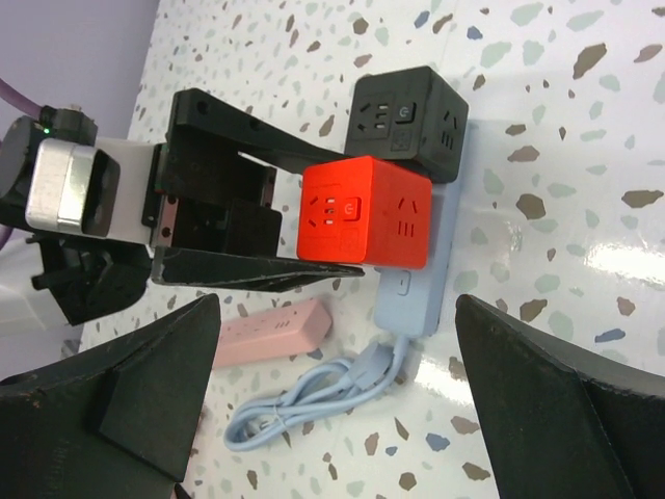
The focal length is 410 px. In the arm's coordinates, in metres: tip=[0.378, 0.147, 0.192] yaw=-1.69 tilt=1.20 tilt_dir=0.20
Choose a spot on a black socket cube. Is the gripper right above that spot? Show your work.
Black socket cube: pixel (407, 122)
Where the gripper would land: (500, 323)
Error right in the image: about -0.015 m
Error up in the image: about 0.118 m
Image right, in the arm's axes = (cos(yaw), sin(yaw)) = (cos(-1.69), sin(-1.69)) = (-0.119, -0.993)
Image up, in the arm's axes = (-sin(yaw), cos(yaw)) = (0.993, -0.119)
Move = error right * image right + error up * image up = -0.015 * (-0.119, -0.993) + 0.118 * (0.993, -0.119) = (0.119, 0.001) m
Target = tip + move = (0.378, 0.147) + (0.119, 0.001) = (0.497, 0.148) m
Length of the move = sqrt(0.119^2 + 0.001^2) = 0.119 m
Lined up (within 0.02 m)? 0.119 >= 0.02, so no
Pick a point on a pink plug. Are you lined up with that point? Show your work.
Pink plug: pixel (292, 330)
Where the gripper would land: (500, 323)
Error right in the image: about -0.157 m
Error up in the image: about -0.003 m
Image right, in the arm's axes = (cos(yaw), sin(yaw)) = (cos(-1.69), sin(-1.69)) = (-0.119, -0.993)
Image up, in the arm's axes = (-sin(yaw), cos(yaw)) = (0.993, -0.119)
Move = error right * image right + error up * image up = -0.157 * (-0.119, -0.993) + (-0.003) * (0.993, -0.119) = (0.016, 0.156) m
Target = tip + move = (0.378, 0.147) + (0.016, 0.156) = (0.394, 0.303) m
Length of the move = sqrt(0.016^2 + 0.156^2) = 0.157 m
Lined up (within 0.02 m)? 0.157 >= 0.02, so no
